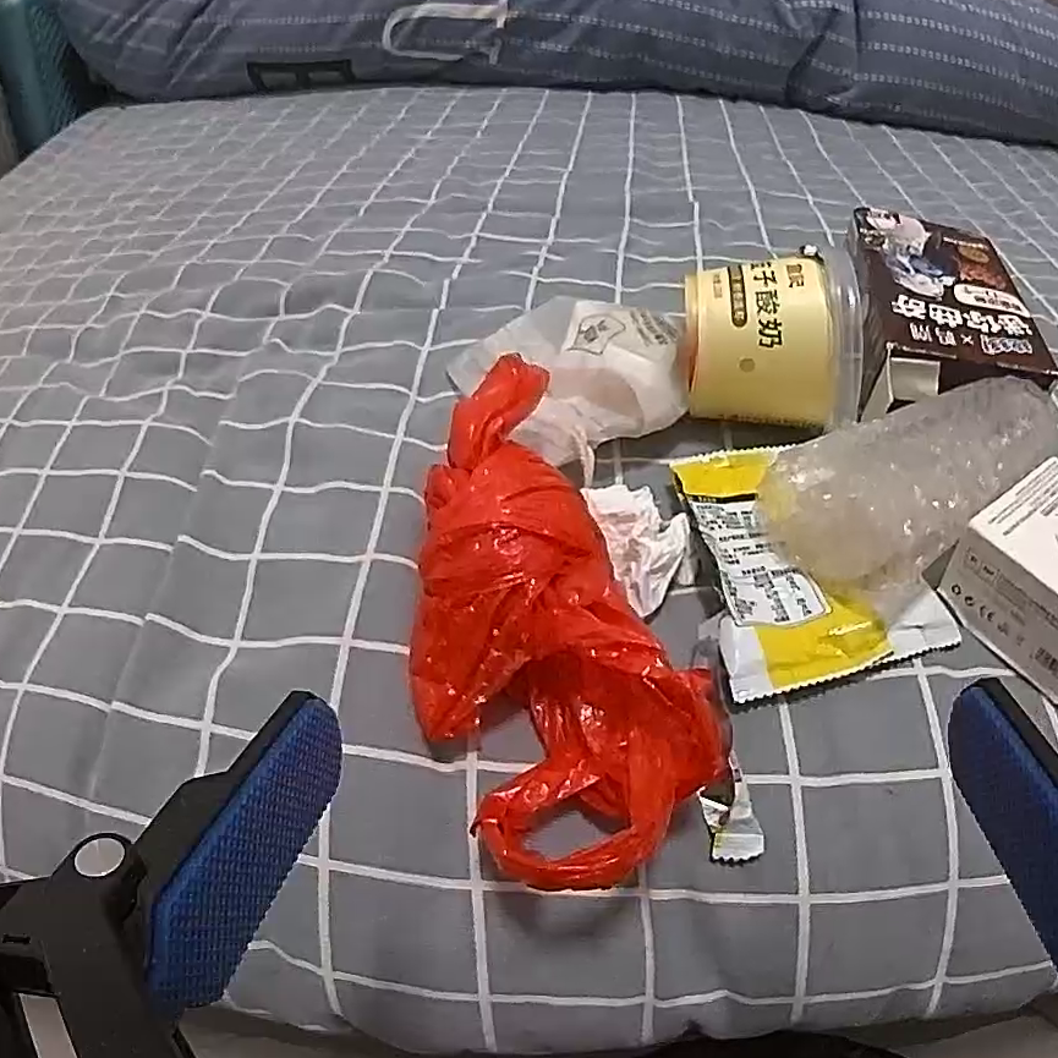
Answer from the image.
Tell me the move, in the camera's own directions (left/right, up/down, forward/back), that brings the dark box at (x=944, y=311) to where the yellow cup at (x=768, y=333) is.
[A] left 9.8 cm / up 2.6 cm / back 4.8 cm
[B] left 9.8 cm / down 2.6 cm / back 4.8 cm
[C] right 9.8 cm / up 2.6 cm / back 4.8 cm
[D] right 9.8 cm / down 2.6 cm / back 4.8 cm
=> [B] left 9.8 cm / down 2.6 cm / back 4.8 cm
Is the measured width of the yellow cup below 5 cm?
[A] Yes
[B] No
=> [B] No
